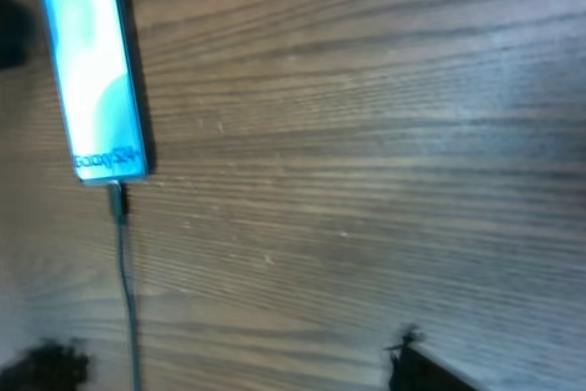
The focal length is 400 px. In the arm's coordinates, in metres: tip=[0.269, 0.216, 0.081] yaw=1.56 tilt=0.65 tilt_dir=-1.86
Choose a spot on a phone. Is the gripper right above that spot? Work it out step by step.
Phone: at (87, 17)
Going straight down, the gripper lands at: (367, 254)
Error right in the picture: about -0.169 m
Error up in the picture: about 0.108 m
Picture right, in the arm's axes = (cos(yaw), sin(yaw)) = (cos(1.56), sin(1.56)) = (0.011, 1.000)
Picture up, in the arm's axes = (-sin(yaw), cos(yaw)) = (-1.000, 0.011)
Move = error right * picture right + error up * picture up = -0.169 * (0.011, 1.000) + 0.108 * (-1.000, 0.011) = (-0.110, -0.168) m
Target = tip + move = (0.269, 0.216) + (-0.110, -0.168) = (0.159, 0.048) m
Distance to move = sqrt((-0.110)^2 + (-0.168)^2) = 0.201 m
Lined up (within 0.02 m)? 0.201 >= 0.02, so no
